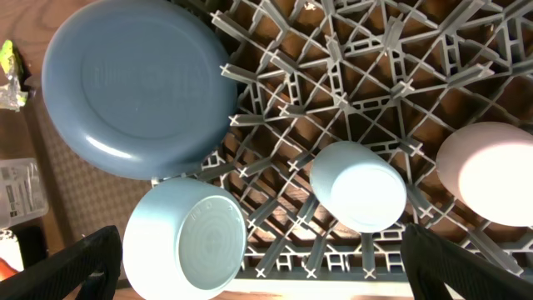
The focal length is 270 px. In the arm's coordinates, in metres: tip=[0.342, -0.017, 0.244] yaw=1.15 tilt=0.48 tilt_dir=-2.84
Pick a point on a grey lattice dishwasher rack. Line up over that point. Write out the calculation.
Grey lattice dishwasher rack: pixel (261, 99)
Spot straight below the gripper: (321, 176)
Error right in the image ≈ -0.087 m
Error up in the image ≈ 0.077 m
Image right, in the arm's axes = (cos(yaw), sin(yaw)) = (cos(1.15), sin(1.15)) = (0.408, 0.913)
Image up, in the arm's axes = (-sin(yaw), cos(yaw)) = (-0.913, 0.408)
Move = error right × image right + error up × image up = -0.087 × (0.408, 0.913) + 0.077 × (-0.913, 0.408) = (-0.106, -0.048) m
New position = tip + move = (0.342, -0.017) + (-0.106, -0.048) = (0.236, -0.065) m
Distance to move = √((-0.106)² + (-0.048)²) = 0.116 m
Already lined up (within 0.02 m)? 0.116 ≥ 0.02, so no
